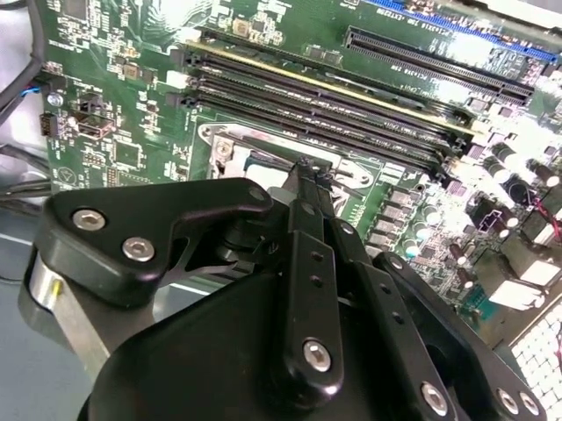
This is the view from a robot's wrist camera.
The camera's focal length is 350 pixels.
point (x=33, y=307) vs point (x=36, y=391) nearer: Point (x=33, y=307)
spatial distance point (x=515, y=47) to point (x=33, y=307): 20.2 centimeters
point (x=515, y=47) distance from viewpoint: 15.4 centimeters
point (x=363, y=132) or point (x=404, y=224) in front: Point (x=363, y=132)
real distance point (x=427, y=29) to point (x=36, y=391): 26.2 centimeters
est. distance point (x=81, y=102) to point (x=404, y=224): 19.8 centimeters
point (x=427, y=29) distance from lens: 15.7 centimeters
